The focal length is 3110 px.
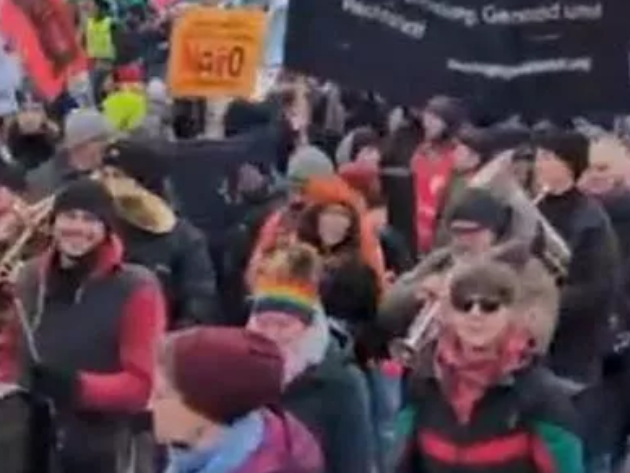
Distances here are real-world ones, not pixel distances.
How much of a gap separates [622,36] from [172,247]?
2659 millimetres

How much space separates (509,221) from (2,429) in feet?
9.49

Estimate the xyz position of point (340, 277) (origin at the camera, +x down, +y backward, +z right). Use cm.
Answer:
(13, -982, 8)

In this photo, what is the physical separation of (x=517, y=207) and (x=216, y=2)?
506 inches

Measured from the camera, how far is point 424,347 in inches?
285

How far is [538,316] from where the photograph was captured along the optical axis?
6.97m

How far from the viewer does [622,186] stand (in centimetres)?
1193

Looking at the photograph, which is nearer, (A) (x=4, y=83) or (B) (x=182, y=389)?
(B) (x=182, y=389)

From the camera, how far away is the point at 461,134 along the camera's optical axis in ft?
45.9

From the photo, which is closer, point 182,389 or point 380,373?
point 182,389

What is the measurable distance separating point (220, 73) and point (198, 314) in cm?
736

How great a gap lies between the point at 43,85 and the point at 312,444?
10.6 meters

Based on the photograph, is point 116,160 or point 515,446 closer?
point 515,446

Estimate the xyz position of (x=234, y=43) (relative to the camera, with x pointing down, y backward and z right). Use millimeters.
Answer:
(-1081, -17421, -449)

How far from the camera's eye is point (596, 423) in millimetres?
10582

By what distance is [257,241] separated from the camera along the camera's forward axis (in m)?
11.7

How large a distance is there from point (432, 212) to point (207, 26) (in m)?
4.00

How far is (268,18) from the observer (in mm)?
18670

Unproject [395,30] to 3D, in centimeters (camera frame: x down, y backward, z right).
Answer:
(-84, -1261, 33)

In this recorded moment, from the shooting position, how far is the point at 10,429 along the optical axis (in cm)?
718

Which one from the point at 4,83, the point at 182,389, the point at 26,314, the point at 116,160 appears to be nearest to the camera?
the point at 182,389

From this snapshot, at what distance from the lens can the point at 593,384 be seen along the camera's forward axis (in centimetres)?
1047

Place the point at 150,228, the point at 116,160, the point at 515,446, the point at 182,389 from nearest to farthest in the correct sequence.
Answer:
the point at 182,389
the point at 515,446
the point at 150,228
the point at 116,160
